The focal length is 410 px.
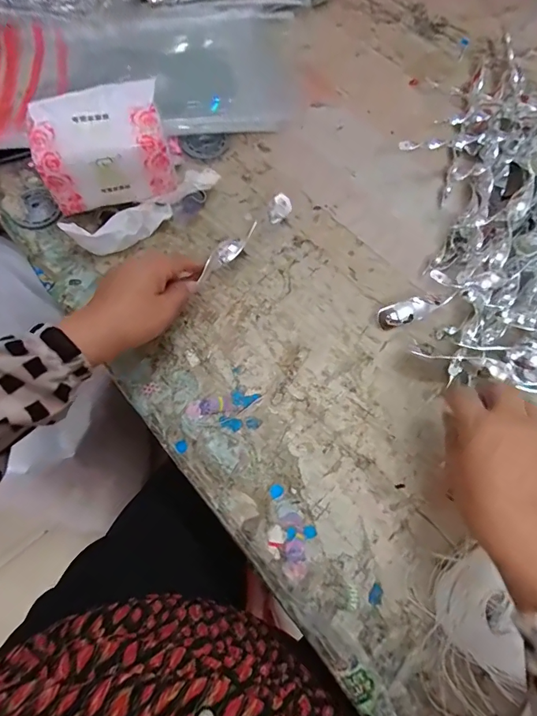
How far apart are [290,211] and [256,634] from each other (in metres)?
0.440

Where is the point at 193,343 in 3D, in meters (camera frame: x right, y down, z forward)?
(-0.078, -0.015, 0.423)

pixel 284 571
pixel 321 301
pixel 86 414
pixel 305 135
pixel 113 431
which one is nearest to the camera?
pixel 284 571

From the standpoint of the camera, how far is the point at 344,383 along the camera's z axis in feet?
1.337

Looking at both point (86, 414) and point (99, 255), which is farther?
point (86, 414)

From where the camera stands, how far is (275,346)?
423 mm

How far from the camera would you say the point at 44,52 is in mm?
621

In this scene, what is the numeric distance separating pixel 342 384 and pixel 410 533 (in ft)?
0.476

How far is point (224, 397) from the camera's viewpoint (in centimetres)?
39.9

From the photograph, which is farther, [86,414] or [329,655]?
[86,414]

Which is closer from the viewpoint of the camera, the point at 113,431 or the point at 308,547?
the point at 308,547

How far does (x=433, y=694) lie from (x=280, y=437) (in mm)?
227

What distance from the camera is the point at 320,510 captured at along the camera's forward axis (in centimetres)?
36.1

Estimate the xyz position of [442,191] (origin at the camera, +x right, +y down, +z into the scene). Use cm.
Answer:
(21.4, -20.6, 50.4)

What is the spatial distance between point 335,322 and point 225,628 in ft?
0.988

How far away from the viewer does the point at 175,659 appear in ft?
0.885

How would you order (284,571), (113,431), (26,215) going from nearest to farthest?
(284,571)
(26,215)
(113,431)

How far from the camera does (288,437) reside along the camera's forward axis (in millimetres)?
384

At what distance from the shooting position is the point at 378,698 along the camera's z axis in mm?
310

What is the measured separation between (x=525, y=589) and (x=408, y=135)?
53.8 cm

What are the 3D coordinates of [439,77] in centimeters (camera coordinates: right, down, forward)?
(25.0, -40.9, 59.5)

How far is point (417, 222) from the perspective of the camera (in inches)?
18.98

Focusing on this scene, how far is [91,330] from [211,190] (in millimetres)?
265
